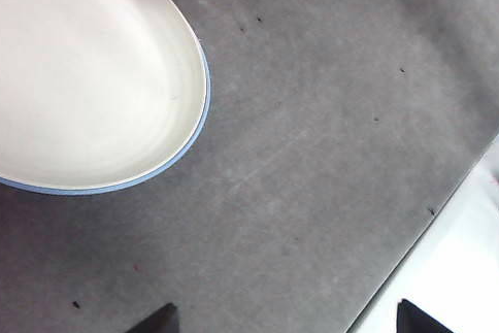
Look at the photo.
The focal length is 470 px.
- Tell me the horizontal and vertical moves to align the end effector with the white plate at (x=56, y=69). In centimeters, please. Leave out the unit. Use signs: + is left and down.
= +16.7, -4.2
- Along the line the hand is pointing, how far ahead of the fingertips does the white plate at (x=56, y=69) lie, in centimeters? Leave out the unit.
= 24.3
